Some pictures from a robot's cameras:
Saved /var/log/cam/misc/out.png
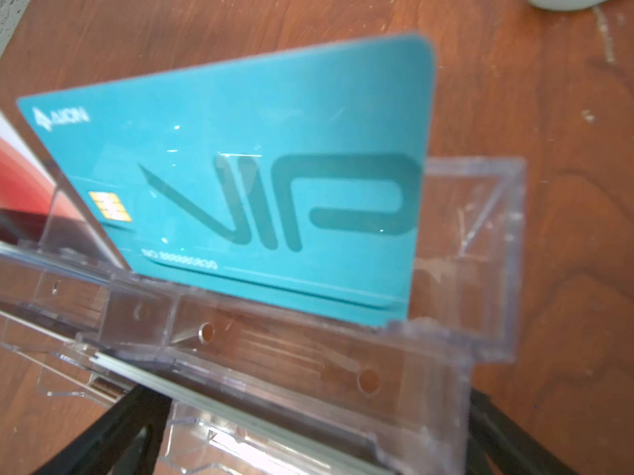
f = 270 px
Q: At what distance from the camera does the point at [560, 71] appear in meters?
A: About 0.130 m.
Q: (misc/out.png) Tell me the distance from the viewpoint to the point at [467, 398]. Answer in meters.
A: About 0.084 m.
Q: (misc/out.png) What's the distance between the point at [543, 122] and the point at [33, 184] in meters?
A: About 0.211 m.
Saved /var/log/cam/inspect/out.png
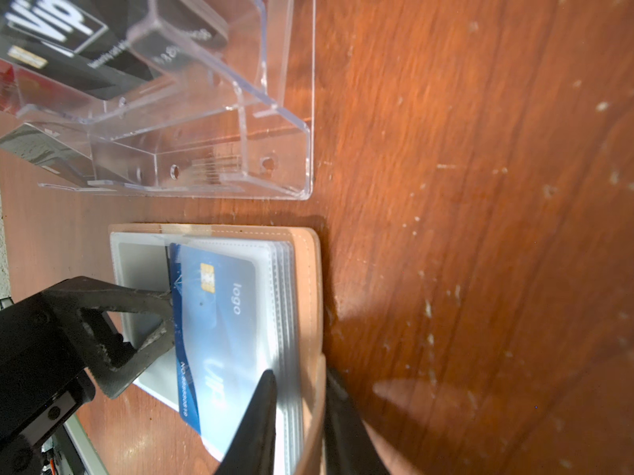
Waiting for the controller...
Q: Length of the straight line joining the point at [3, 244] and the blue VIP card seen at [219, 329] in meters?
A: About 0.652 m.
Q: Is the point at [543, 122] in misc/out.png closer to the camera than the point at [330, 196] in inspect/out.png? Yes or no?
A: No.
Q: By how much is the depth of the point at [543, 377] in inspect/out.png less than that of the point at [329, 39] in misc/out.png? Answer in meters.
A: 0.107 m.
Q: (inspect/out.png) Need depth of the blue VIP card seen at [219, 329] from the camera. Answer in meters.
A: About 0.108 m.
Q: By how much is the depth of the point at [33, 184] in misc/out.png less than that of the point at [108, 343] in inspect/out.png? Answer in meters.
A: 0.052 m.
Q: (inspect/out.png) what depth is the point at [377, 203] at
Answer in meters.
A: About 0.083 m.
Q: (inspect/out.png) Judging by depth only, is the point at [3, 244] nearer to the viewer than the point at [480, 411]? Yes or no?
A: No.
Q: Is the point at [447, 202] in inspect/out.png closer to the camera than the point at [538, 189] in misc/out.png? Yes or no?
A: Yes.
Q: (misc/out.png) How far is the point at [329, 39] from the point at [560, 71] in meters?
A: About 0.125 m.
